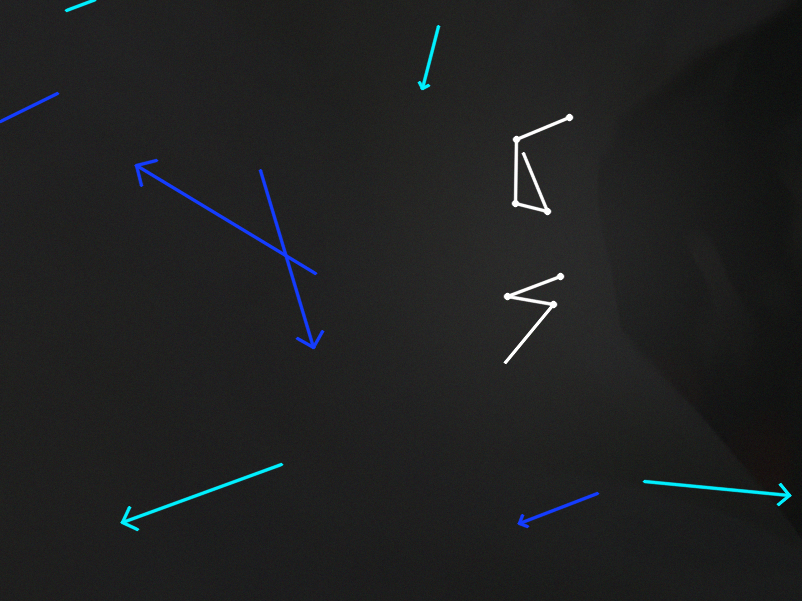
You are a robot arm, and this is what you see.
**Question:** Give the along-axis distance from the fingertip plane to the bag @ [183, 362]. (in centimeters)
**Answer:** ~2.5 cm

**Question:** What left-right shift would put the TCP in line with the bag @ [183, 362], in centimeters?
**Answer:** Left by 2.6 cm

